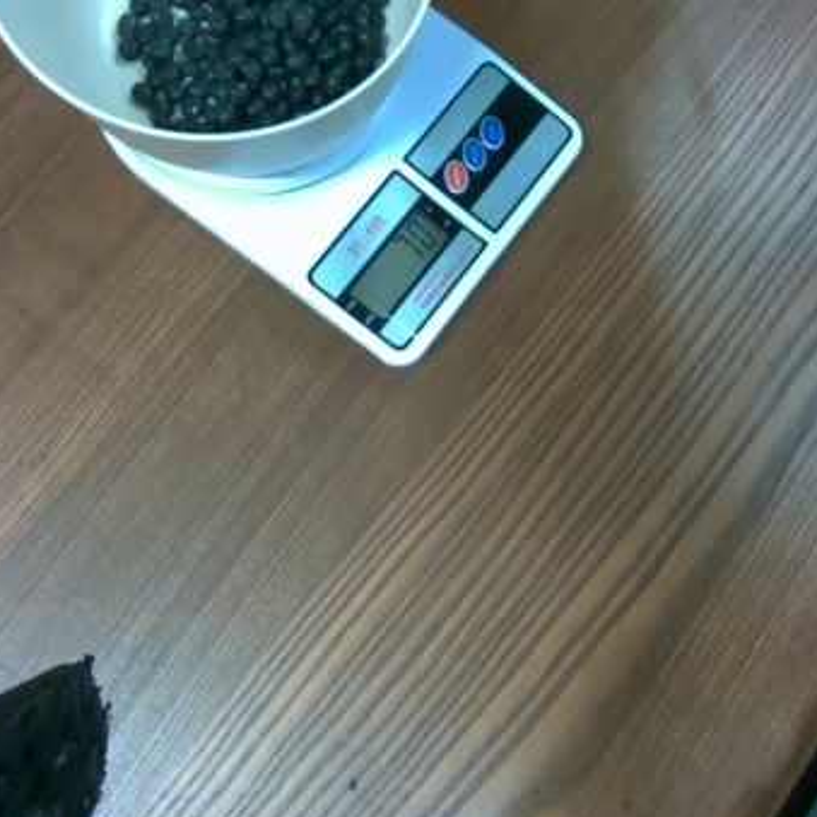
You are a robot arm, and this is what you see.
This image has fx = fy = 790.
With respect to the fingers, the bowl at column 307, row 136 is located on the left.
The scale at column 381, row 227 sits 0.29 m from the gripper's fingertips.
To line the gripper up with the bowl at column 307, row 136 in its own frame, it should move 0.07 m to the left and 0.04 m up.
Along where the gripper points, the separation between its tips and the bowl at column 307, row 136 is 0.24 m.
